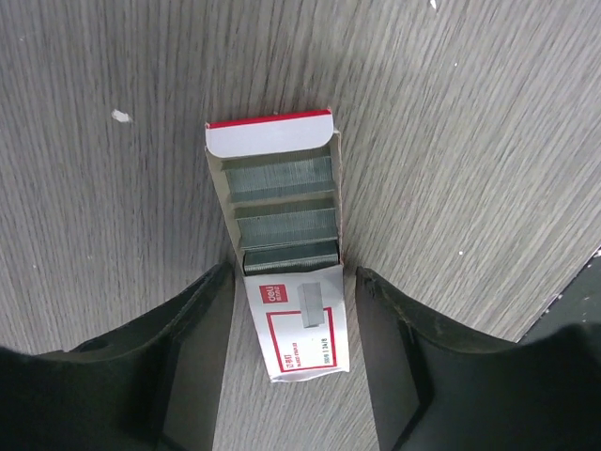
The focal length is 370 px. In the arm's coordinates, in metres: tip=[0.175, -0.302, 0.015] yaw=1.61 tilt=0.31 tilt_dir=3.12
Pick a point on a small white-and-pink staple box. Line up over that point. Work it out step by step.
Small white-and-pink staple box: pixel (286, 283)
Where the gripper would land: (293, 272)
Gap right in the image ≈ -0.003 m
Gap up in the image ≈ 0.002 m
Image right, in the arm's axes = (cos(yaw), sin(yaw)) = (cos(1.61), sin(1.61)) = (-0.039, 0.999)
Image up, in the arm's axes = (-sin(yaw), cos(yaw)) = (-0.999, -0.039)
Move = gap right × image right + gap up × image up = -0.003 × (-0.039, 0.999) + 0.002 × (-0.999, -0.039) = (-0.002, -0.003) m
Goal = tip + move = (0.175, -0.302) + (-0.002, -0.003) = (0.173, -0.305) m
Distance to move = √((-0.002)² + (-0.003)²) = 0.004 m
Lined up before moving (within 0.02 m)? 0.004 < 0.02, so yes
